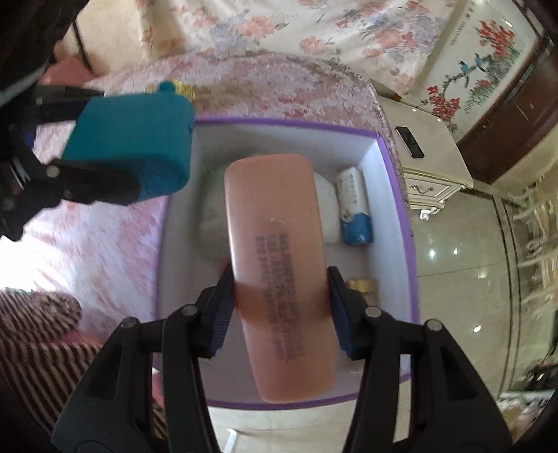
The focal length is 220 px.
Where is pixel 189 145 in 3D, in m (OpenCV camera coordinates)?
(-0.047, -0.038, 0.099)

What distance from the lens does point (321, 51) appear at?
2.128 feet

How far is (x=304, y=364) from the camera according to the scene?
0.092 meters

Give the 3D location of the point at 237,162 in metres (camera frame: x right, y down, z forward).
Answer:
(-0.022, -0.029, 0.104)

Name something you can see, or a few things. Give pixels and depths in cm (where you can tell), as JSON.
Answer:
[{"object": "teal toy", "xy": [132, 146], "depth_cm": 7.8}, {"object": "striped sleeve", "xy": [38, 338]}, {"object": "white bedside cabinet", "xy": [428, 163], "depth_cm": 71.4}, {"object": "long pink case", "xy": [279, 278], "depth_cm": 9.6}, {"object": "purple box", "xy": [400, 194], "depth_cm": 21.2}]

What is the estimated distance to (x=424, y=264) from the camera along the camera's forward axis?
1052 millimetres

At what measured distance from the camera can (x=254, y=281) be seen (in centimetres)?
9.6

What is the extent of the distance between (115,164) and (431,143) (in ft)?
3.585

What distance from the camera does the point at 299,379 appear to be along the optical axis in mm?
91

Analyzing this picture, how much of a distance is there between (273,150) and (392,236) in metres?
0.186

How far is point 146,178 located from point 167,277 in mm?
121

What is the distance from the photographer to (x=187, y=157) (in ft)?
0.310

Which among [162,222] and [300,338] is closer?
[300,338]

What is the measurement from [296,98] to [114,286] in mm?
500

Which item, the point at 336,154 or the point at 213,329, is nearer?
the point at 213,329

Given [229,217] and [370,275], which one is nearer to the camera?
[229,217]

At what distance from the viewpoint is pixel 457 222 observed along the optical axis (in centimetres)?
118.4

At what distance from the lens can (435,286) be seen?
100.4cm
